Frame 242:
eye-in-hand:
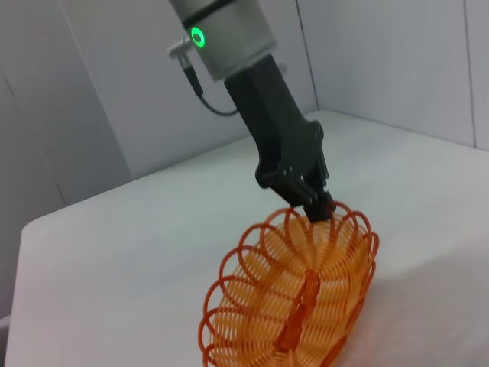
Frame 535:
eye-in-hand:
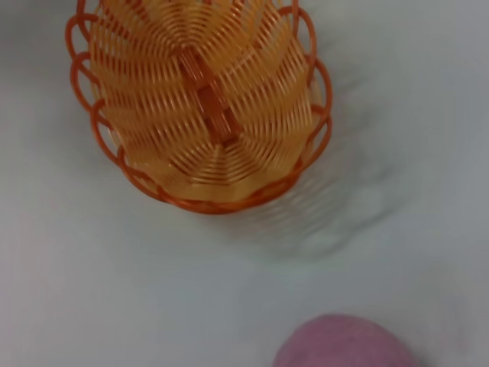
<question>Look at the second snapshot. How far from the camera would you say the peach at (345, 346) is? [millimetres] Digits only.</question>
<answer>194</answer>
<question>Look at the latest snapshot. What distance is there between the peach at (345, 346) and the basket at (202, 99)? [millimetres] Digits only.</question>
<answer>157</answer>
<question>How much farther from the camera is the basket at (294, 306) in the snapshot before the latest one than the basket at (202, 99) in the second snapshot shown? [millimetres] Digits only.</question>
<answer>121</answer>
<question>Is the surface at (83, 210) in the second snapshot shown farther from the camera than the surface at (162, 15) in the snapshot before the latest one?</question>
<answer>no</answer>
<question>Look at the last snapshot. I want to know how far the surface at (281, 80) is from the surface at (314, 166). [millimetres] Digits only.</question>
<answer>51</answer>
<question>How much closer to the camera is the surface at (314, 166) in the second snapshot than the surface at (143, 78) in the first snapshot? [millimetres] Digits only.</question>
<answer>565</answer>
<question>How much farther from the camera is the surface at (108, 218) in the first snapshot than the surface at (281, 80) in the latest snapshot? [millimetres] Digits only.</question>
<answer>468</answer>
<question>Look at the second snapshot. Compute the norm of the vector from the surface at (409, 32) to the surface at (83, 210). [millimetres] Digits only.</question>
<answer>221</answer>
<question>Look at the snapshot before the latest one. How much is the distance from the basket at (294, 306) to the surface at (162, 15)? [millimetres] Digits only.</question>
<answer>597</answer>
